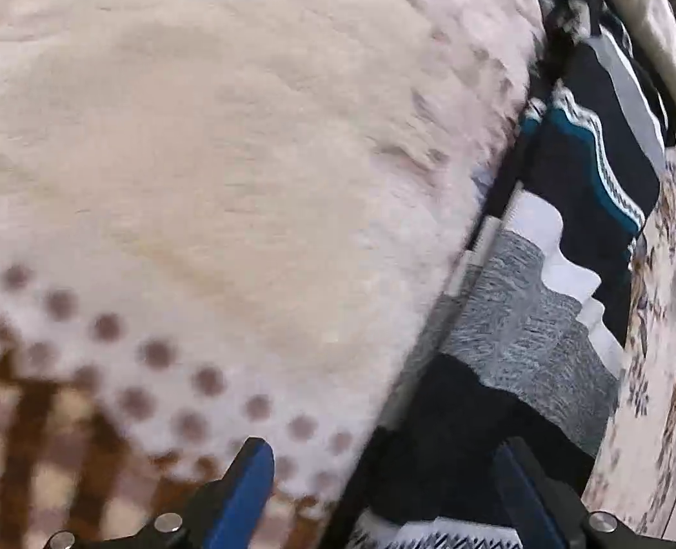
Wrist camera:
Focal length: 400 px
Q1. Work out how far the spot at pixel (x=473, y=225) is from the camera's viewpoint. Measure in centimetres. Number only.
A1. 19.4

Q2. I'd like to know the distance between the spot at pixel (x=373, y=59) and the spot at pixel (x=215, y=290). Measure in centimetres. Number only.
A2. 12.5

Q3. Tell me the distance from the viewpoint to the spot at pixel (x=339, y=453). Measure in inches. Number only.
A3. 5.9

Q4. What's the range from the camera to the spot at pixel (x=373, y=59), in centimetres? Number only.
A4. 16.7

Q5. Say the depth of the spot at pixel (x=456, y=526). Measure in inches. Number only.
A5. 6.2

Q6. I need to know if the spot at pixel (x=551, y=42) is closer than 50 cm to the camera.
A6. yes

